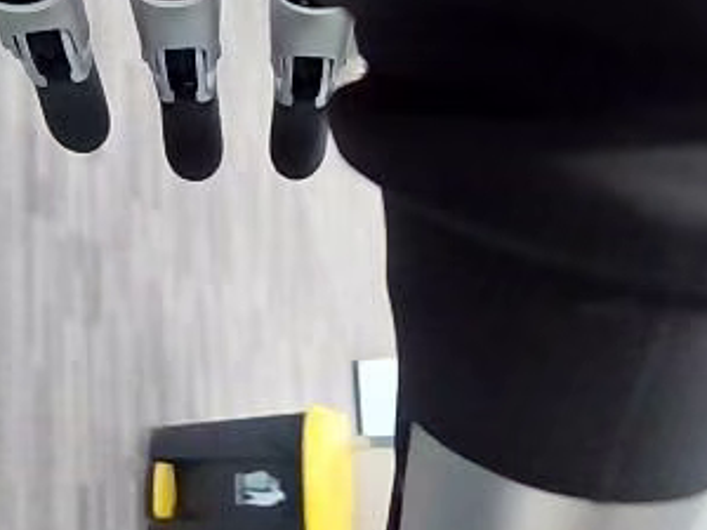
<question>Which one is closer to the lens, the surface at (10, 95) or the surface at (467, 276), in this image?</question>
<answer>surface at (467, 276)</answer>
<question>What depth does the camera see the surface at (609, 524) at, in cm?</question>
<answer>6.8</answer>
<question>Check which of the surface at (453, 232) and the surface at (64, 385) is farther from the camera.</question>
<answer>surface at (64, 385)</answer>
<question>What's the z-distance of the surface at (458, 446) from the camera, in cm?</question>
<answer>6.8</answer>
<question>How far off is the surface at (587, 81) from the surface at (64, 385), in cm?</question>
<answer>115.7</answer>
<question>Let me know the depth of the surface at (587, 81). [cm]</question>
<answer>5.2</answer>
